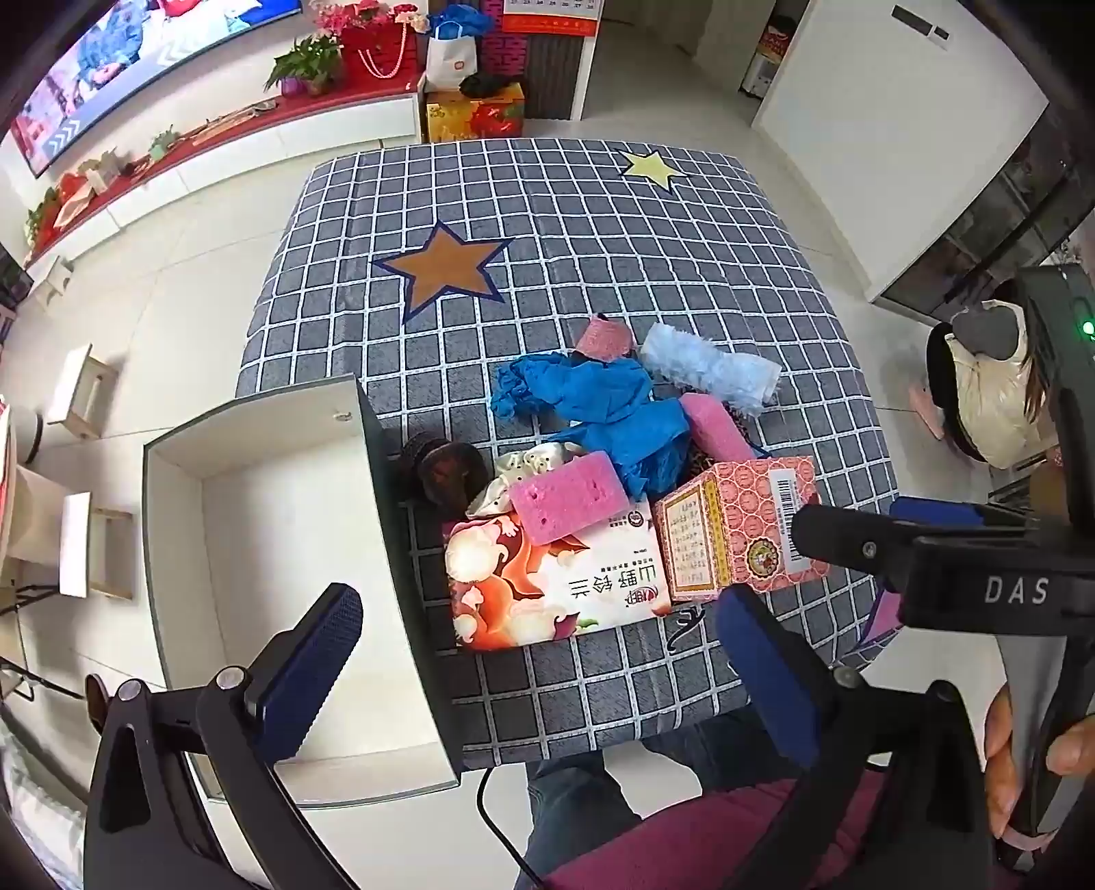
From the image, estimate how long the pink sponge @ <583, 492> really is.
2.9 inches
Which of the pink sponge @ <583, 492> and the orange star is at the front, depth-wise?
the pink sponge
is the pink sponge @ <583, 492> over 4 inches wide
no
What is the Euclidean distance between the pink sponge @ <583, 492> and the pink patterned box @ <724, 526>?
3.9 inches
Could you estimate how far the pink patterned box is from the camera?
8.6 inches
